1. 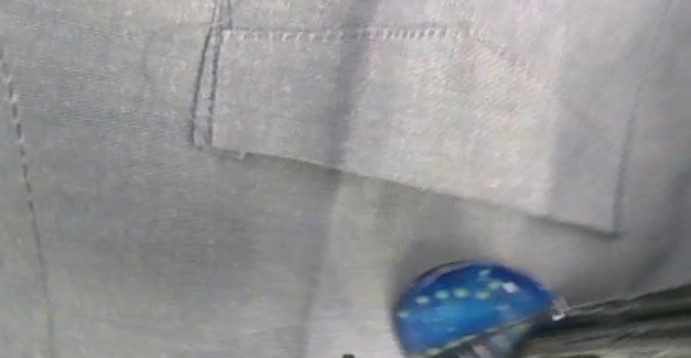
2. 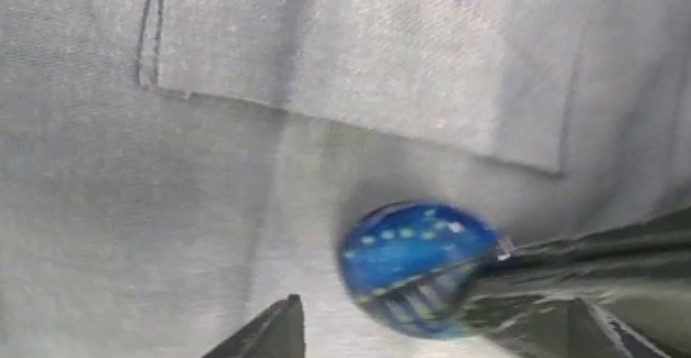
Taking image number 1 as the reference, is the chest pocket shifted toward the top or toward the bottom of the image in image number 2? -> Toward the top.
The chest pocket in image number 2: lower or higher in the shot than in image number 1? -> Higher.
